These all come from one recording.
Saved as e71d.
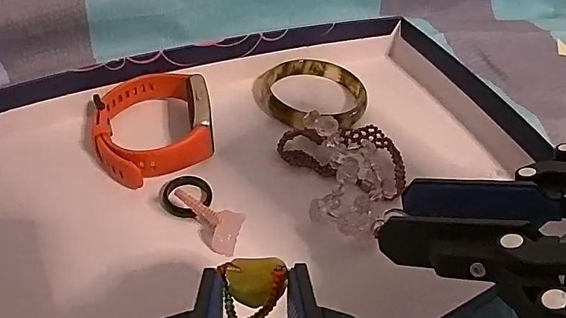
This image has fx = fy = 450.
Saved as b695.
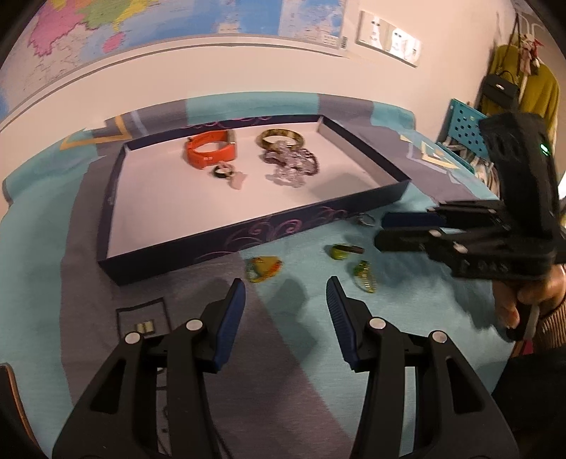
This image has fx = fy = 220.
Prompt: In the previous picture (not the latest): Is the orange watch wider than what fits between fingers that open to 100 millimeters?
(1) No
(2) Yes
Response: (1) No

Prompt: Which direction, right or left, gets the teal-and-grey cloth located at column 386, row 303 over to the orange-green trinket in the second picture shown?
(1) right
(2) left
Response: (2) left

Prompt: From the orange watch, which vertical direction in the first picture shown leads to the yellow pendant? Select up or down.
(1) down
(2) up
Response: (1) down

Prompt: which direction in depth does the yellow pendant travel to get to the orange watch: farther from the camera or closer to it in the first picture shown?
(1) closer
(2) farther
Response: (2) farther

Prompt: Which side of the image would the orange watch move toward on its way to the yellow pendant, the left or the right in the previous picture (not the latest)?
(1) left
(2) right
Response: (2) right

